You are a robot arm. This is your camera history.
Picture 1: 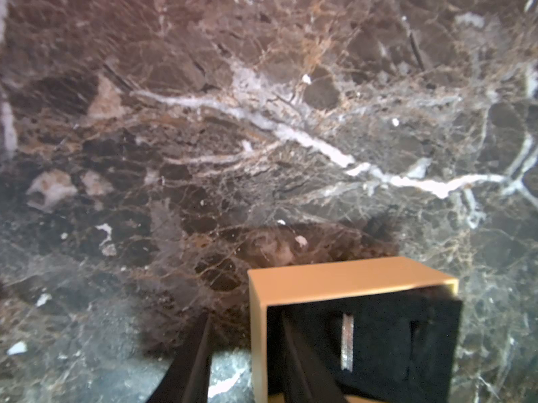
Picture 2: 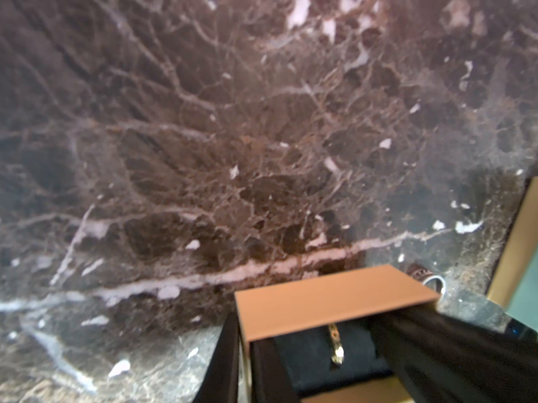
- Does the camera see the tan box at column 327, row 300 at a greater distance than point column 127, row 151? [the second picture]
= yes
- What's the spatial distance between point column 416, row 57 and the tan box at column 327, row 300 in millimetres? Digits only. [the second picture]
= 104
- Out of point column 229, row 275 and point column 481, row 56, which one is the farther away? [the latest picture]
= point column 481, row 56
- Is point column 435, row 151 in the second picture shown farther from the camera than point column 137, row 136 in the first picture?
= yes
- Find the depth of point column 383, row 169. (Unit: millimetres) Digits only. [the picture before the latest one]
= 112
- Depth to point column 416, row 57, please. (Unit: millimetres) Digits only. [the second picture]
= 105
